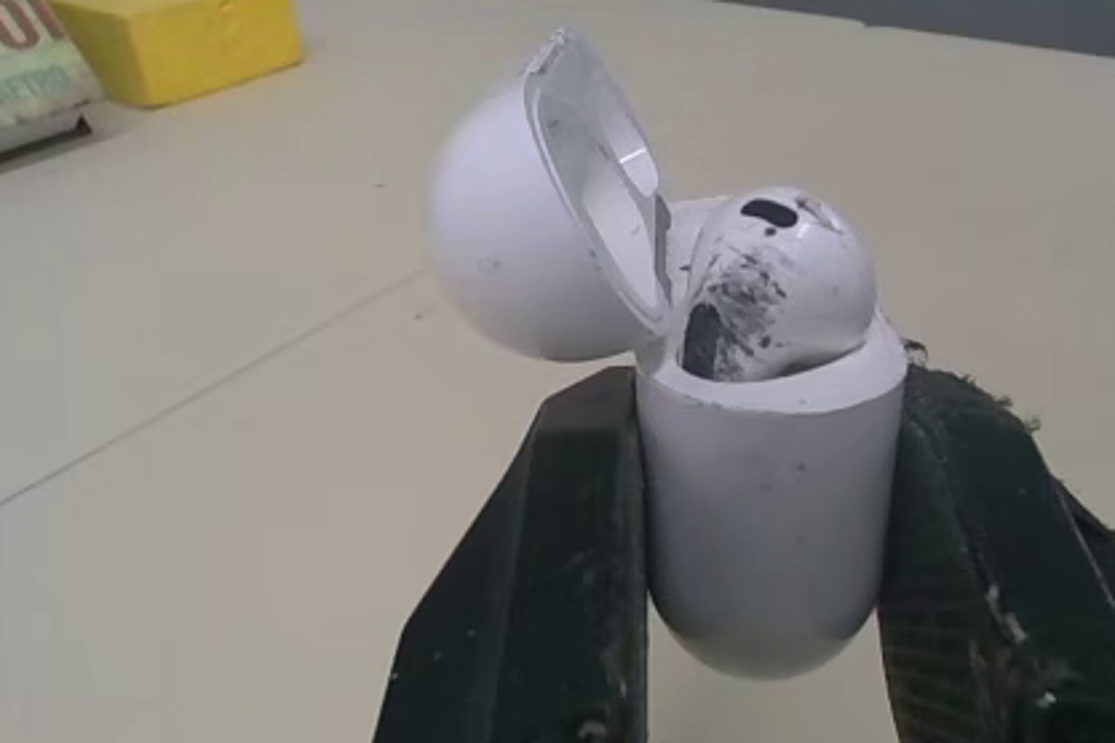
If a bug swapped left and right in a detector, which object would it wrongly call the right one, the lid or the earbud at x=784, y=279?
The lid
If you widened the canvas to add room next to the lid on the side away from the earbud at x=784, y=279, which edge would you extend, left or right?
Left
